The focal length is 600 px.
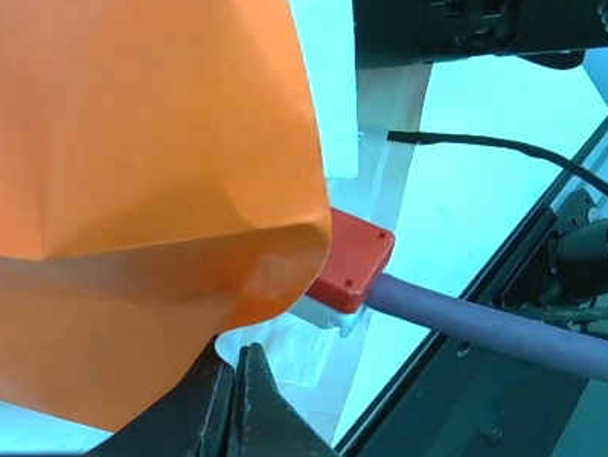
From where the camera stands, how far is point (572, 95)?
678 mm

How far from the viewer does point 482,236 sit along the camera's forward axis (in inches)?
20.28

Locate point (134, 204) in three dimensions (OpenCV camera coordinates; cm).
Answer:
(-3.0, -0.4, 10.6)

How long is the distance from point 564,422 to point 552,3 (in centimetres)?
43.2

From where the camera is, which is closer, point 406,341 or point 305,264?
point 305,264

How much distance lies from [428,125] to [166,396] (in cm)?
45.3

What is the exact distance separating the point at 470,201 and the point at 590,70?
0.35 meters

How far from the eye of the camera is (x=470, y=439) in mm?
437

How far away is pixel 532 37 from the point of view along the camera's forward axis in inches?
6.88

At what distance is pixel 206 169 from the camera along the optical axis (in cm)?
10.1

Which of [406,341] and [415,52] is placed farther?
[406,341]

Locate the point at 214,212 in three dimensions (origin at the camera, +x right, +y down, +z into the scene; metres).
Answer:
(-0.016, -0.003, 0.103)

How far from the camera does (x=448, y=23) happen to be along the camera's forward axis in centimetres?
17.3

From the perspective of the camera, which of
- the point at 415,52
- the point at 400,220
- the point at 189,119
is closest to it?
the point at 189,119

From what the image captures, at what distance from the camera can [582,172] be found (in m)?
0.59

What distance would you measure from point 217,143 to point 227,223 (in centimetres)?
1.4

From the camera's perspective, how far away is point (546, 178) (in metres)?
0.60

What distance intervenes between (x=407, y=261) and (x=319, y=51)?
14.02 inches

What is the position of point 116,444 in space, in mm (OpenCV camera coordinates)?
(-26, 29, 78)

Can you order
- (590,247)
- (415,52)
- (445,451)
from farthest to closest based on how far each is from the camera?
(590,247) > (445,451) > (415,52)

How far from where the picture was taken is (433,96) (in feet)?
1.75

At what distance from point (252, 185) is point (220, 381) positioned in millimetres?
37

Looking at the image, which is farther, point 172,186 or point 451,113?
point 451,113
